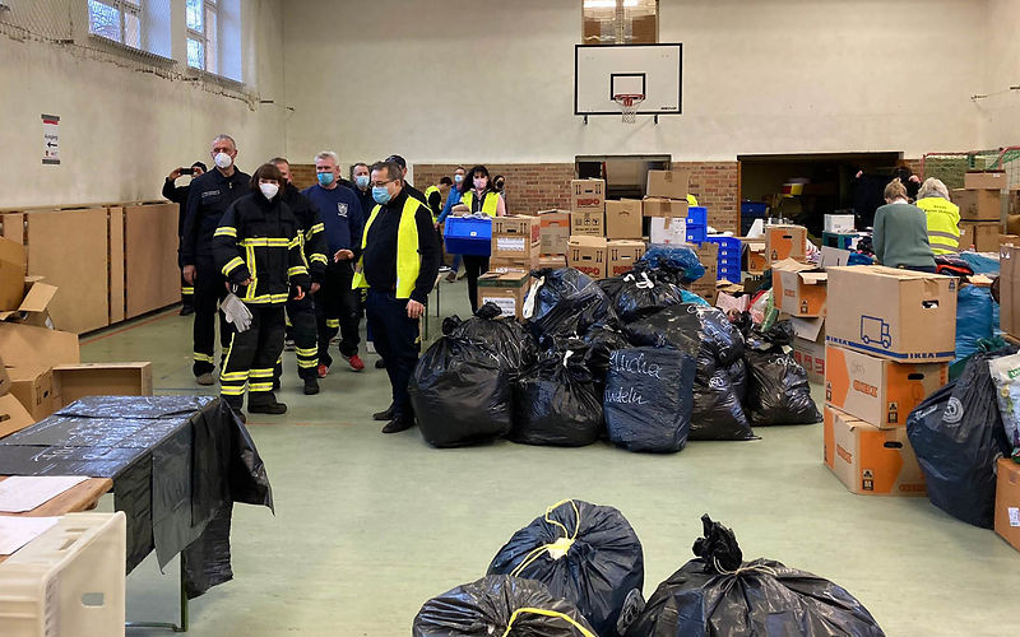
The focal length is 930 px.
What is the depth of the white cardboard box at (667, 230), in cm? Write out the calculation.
Edge pixels: (649, 230), (686, 230)
True span ≈ 32.8 cm
Span in the image = 686 − 649 = 37 px
Depth = focal length × true span / span in the image = 930 × 32.8 / 37 = 824.4 cm
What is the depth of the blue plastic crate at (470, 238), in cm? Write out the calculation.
Edge pixels: (442, 235), (492, 235)
True span ≈ 36.9 cm
Span in the image = 492 − 442 = 50 px
Depth = focal length × true span / span in the image = 930 × 36.9 / 50 = 686.3 cm
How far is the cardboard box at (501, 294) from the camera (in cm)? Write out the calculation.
Edge pixels: (477, 286), (530, 286)
True span ≈ 33.2 cm
Span in the image = 530 − 477 = 53 px
Depth = focal length × true span / span in the image = 930 × 33.2 / 53 = 582.6 cm
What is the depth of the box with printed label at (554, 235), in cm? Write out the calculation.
Edge pixels: (554, 209), (554, 256)
True span ≈ 35.4 cm
Span in the image = 256 − 209 = 47 px
Depth = focal length × true span / span in the image = 930 × 35.4 / 47 = 700.5 cm
